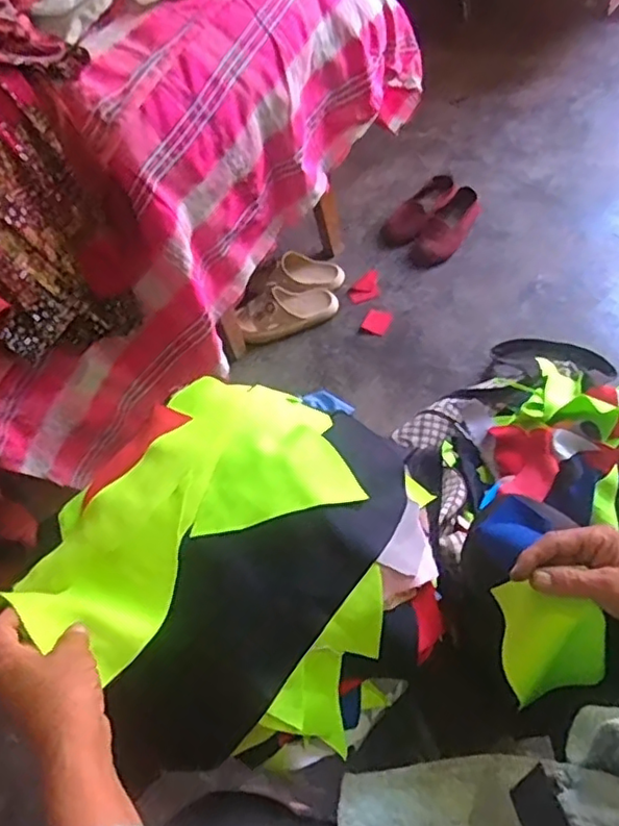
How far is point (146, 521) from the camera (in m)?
0.537
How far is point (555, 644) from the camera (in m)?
0.476
